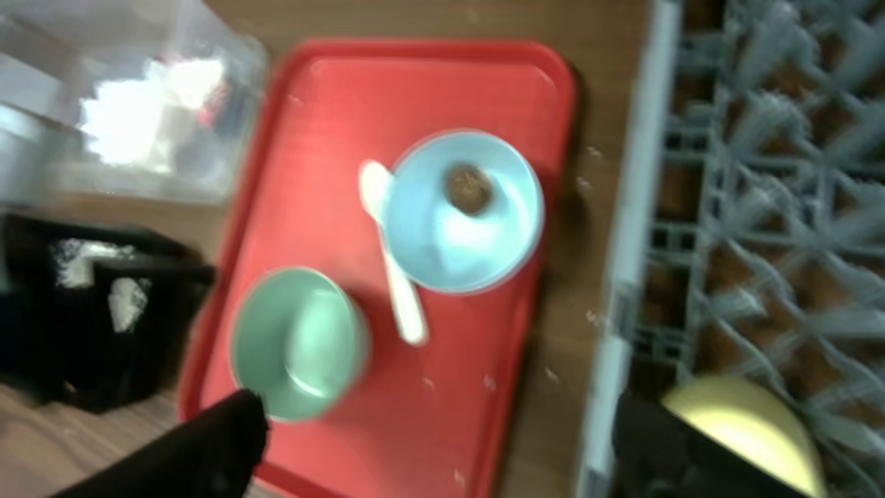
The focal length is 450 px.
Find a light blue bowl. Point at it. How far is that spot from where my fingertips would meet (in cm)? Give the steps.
Where the fingertips would meet: pixel (437, 412), depth ≈ 9.5 cm
Light blue bowl: pixel (459, 251), depth ≈ 36.3 cm
Forward = object depth - fingertip depth = 36.3 - 9.5 = 26.8 cm
Right of the fingertips ≈ 1.8 cm
Down from the fingertips ≈ -3.2 cm
Total distance = sqrt(forward^2 + right^2 + down^2) = sqrt(26.8^2 + 1.8^2 + (-3.2)^2) = 27.1 cm
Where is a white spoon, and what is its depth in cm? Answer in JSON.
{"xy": [376, 179], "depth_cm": 39.4}
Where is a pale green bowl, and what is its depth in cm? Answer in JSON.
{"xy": [299, 354], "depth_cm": 39.7}
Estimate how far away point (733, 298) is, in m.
0.227
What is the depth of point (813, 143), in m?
0.292
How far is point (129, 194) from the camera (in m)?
0.520
